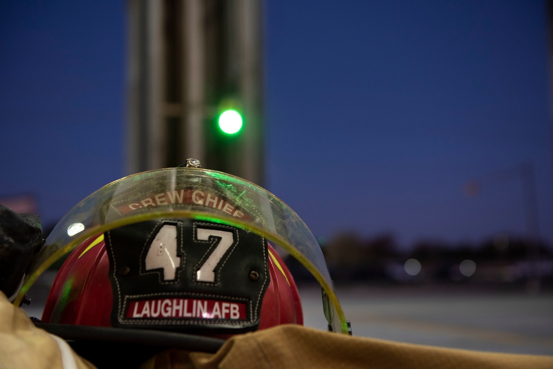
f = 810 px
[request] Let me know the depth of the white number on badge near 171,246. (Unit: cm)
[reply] 66.3 cm
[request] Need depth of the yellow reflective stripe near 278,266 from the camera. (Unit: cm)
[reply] 77.7 cm
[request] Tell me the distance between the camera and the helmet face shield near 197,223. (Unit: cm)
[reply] 68.0 cm
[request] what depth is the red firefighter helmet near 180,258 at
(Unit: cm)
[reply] 66.0 cm
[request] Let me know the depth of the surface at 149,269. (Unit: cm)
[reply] 65.4 cm
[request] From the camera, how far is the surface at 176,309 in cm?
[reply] 64.8 cm
